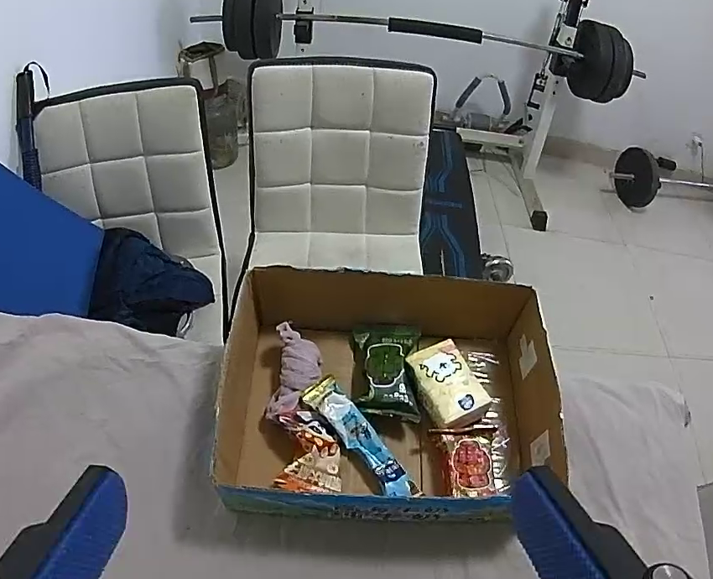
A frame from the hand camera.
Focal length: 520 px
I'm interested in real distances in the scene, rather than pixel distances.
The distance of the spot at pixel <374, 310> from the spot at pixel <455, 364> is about 4.6 inches.
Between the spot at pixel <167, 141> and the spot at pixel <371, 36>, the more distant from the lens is the spot at pixel <371, 36>.
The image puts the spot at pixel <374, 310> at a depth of 23.5 inches.
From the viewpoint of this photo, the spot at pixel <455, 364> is 21.3 inches away.
